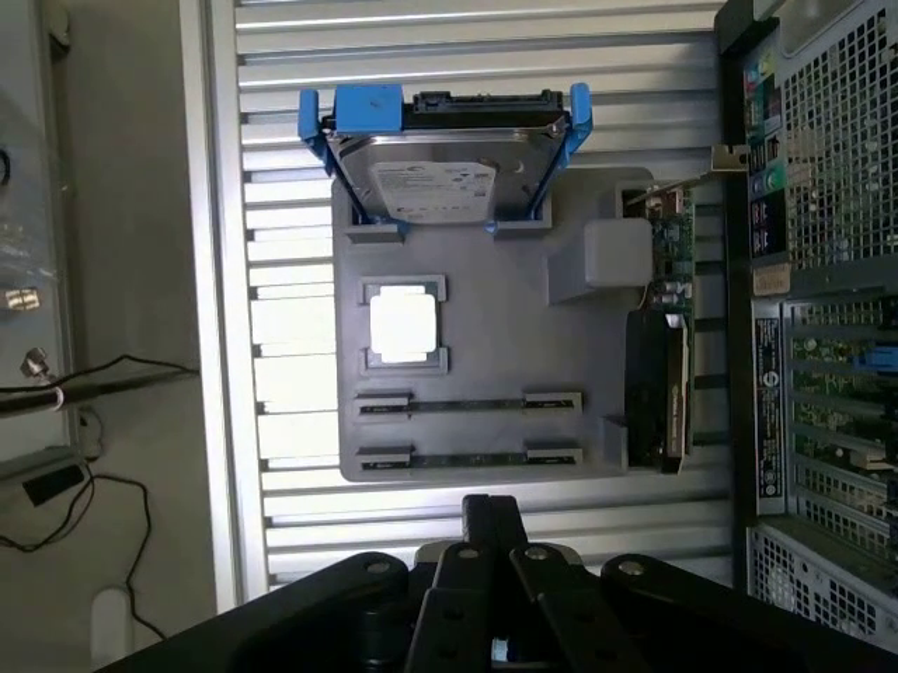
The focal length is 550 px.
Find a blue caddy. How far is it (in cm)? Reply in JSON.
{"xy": [438, 175], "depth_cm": 26.6}
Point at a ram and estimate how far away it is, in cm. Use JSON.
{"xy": [466, 404], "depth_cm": 37.0}
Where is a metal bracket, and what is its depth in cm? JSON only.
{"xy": [730, 159], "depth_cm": 25.1}
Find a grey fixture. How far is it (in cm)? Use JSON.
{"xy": [477, 323], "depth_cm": 36.9}
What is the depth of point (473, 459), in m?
0.371
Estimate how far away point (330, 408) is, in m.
0.381
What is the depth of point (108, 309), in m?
1.244
